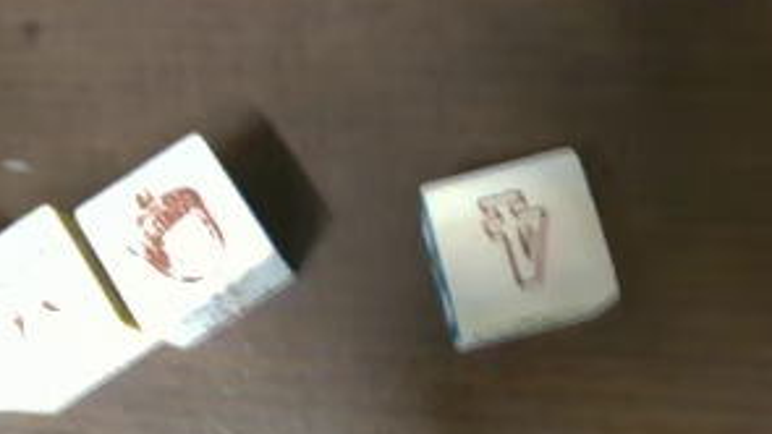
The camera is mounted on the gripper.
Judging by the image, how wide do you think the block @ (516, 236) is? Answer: about 3.1cm
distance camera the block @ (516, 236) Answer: about 15.7cm
